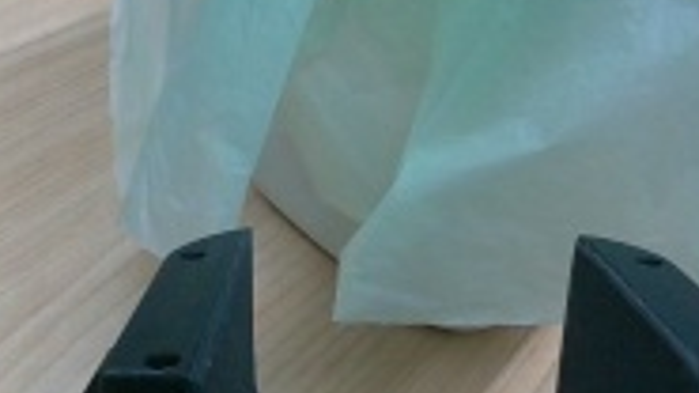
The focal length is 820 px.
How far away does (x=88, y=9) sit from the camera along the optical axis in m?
0.307

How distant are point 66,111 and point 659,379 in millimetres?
231

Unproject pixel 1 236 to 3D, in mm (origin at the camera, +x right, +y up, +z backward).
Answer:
(-100, -12, -233)

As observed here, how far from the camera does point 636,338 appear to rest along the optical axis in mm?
86

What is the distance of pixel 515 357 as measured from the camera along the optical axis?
230 millimetres

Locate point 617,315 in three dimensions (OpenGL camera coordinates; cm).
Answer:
(3.0, -1.3, -9.0)

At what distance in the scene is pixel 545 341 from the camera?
0.234 meters

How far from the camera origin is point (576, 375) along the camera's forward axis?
102 mm

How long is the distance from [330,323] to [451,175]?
0.307 ft

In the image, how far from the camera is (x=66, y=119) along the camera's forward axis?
0.268 metres

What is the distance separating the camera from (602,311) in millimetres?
94

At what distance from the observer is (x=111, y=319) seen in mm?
220

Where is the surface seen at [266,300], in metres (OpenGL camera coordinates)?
(-0.024, -0.030, -0.232)

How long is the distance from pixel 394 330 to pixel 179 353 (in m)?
0.160

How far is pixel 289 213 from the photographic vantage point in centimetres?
24.4

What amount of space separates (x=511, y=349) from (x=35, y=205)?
0.146 metres

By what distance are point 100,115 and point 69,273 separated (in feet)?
0.213
